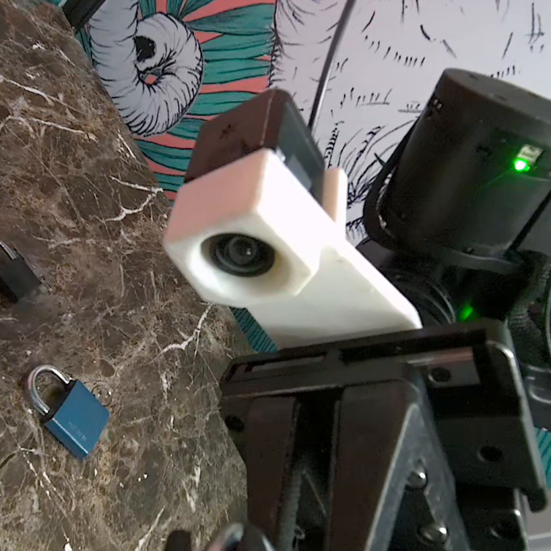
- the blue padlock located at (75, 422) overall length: 2.8 inches
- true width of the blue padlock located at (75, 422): 1.6 inches
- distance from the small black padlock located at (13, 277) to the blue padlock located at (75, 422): 4.7 inches
